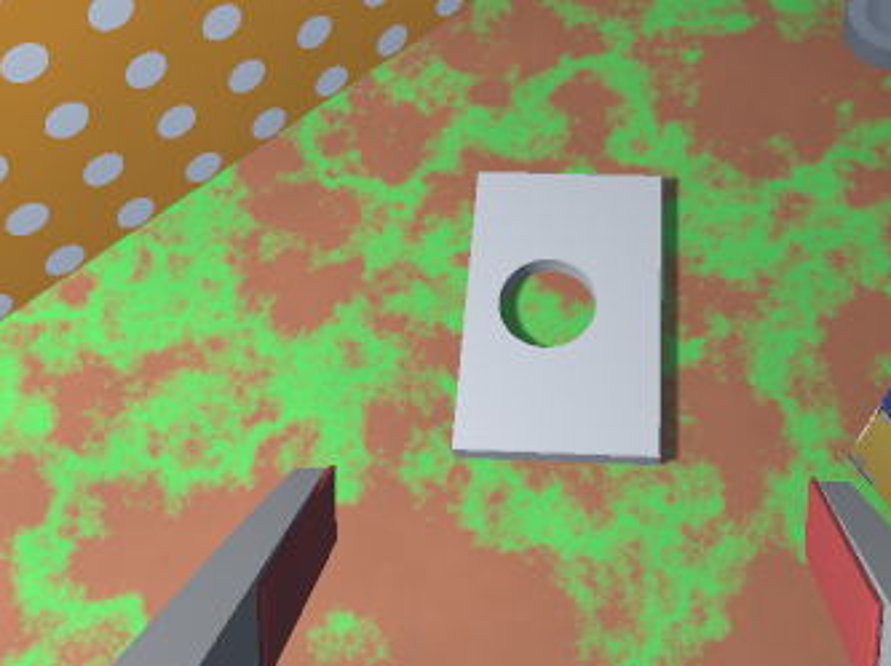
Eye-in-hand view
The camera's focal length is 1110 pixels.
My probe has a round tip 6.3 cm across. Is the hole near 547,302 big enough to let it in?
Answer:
nope
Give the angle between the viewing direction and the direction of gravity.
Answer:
around 25°
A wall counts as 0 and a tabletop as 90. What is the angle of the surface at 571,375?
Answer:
around 90°
